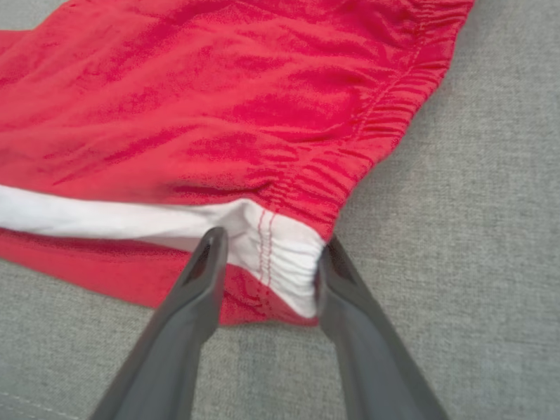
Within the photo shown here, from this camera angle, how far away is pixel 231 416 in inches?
4.35

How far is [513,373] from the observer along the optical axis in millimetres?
99

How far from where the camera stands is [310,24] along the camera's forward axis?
15.5cm

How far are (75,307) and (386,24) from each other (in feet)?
0.56

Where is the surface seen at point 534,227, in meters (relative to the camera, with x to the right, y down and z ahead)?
(0.079, 0.005, 0.111)

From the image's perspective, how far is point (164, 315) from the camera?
73 mm

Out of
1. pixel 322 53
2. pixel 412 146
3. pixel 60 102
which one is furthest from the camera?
pixel 60 102

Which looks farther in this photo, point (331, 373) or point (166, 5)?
point (166, 5)

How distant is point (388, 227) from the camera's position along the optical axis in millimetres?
119

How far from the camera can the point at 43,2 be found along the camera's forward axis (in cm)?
24.4

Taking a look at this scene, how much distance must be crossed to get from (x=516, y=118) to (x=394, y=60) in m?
0.05

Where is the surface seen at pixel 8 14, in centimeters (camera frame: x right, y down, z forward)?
(-21.3, -15.4, 24.8)

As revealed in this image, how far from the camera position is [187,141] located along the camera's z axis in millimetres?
136

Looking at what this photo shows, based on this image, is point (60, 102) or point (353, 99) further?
point (60, 102)

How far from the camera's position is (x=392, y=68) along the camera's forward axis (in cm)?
14.3

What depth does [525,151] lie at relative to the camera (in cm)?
12.2

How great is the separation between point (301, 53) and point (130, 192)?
9.4 cm

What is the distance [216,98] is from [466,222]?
10.8 cm

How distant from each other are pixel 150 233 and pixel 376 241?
0.08 metres

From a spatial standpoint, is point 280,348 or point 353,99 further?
point 353,99

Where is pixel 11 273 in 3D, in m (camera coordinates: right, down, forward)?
(-0.118, 0.028, 0.142)

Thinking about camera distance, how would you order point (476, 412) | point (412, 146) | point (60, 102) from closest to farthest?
point (476, 412) → point (412, 146) → point (60, 102)
